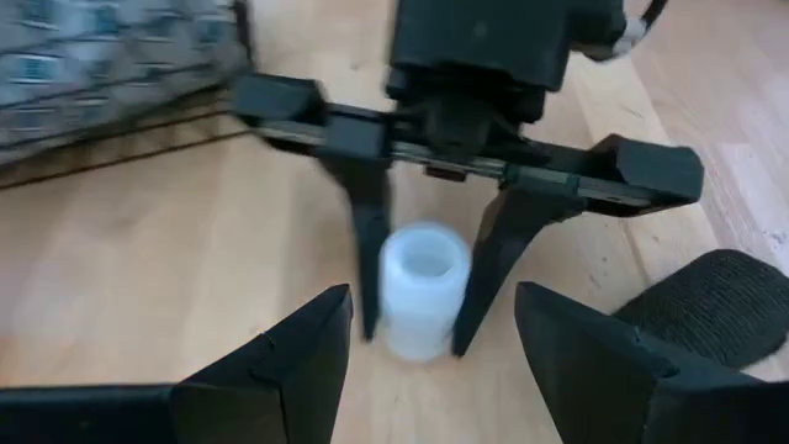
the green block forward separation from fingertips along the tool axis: Not in the image
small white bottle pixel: <423, 290>
